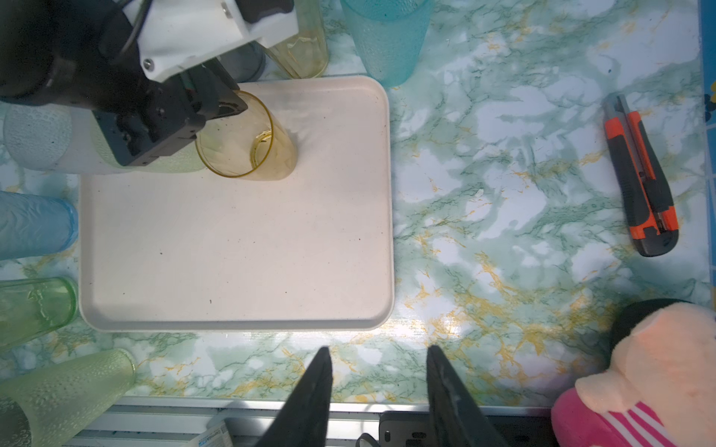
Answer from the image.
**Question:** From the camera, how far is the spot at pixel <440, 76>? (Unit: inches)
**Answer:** 11.5 in, roughly.

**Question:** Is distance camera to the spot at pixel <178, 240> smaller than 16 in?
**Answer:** Yes.

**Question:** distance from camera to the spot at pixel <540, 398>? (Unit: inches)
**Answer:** I'd estimate 10.9 in.

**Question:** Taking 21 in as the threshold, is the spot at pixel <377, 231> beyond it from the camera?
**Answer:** No.

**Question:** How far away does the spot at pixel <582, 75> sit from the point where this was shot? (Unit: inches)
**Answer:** Looks like 11.1 in.

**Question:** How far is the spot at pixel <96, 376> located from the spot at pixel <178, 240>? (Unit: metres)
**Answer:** It comes to 0.152 m.

